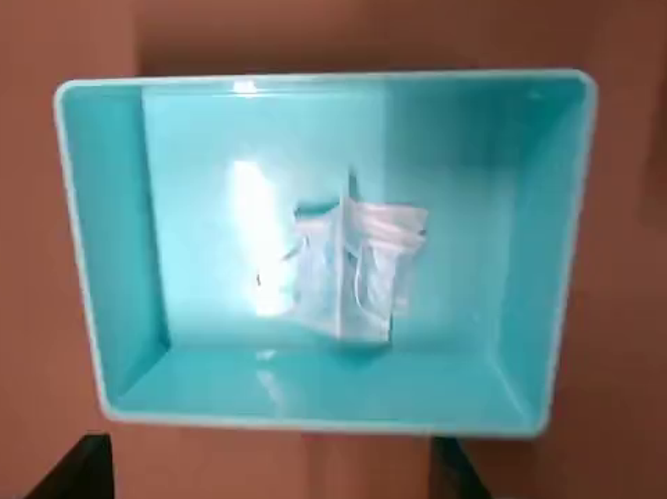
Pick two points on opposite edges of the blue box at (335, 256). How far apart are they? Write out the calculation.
Real size ≈ 32.8 cm
Edge pixels: (76, 261), (572, 253)
Size in the image = √((572 − 76)² + (261 − 253)²) = 496 px
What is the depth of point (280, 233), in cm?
45.0
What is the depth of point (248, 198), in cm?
44.3
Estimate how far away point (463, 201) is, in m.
0.427
